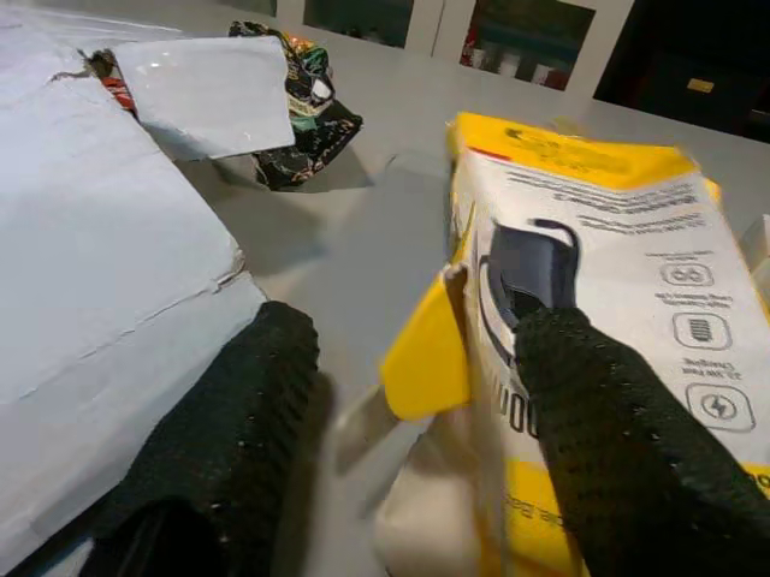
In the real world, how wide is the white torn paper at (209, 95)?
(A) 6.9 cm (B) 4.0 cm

(B)

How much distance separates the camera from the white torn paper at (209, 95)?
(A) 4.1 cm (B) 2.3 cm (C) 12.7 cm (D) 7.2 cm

(C)

